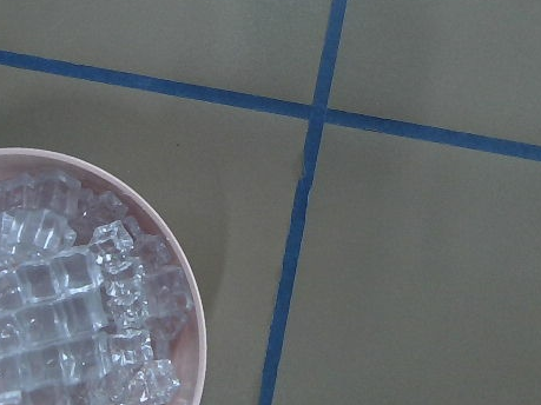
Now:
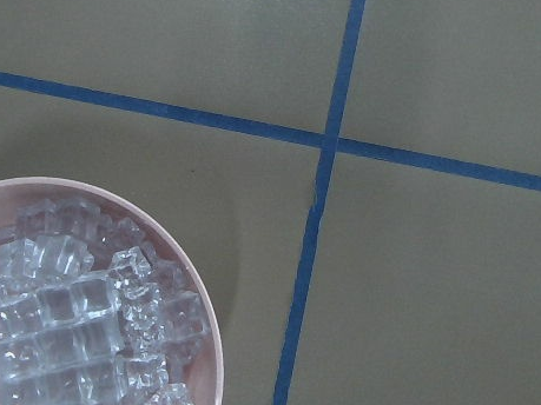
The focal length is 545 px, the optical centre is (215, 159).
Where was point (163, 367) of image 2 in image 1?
[147, 344]
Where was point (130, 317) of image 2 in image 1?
[112, 292]
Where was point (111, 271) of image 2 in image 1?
[92, 245]
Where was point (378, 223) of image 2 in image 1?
[369, 195]
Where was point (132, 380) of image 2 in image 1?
[116, 357]
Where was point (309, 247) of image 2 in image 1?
[298, 221]
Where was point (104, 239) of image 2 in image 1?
[85, 213]
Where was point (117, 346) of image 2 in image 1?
[100, 323]
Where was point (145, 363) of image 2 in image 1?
[129, 339]
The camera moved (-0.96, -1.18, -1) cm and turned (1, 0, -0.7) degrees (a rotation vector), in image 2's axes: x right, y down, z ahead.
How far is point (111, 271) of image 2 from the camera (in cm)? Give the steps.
Match in image 1: (92, 245)
Lens distortion: small
Corrected for the turn = (92, 245) rotated by (-1, 0, 0.7) degrees = (91, 253)
Disparity in x = 91 − 111 = -20 px
Pixels from centre = 91 − 215 = -124 px
Depth = (focal length × move right − pixels from centre × move ahead) ÷ disparity = (545 × (-0.96) − (-124) × (-1)) ÷ (-20) = (-523.2 − 124) ÷ (-20) = -647.2 ÷ (-20) = 32.4 cm
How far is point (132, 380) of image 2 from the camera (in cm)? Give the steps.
Match in image 1: (116, 357)
Lens distortion: small
Corrected for the turn = (116, 357) rotated by (-1, 0, 0.7) degrees = (113, 367)
Disparity in x = 113 − 132 = -19 px
Pixels from centre = 113 − 215 = -102 px
Depth = (focal length × move right − pixels from centre × move ahead) ÷ disparity = (545 × (-0.96) − (-102) × (-1)) ÷ (-19) = (-523.2 − 102) ÷ (-19) = -625.2 ÷ (-19) = 32.9 cm
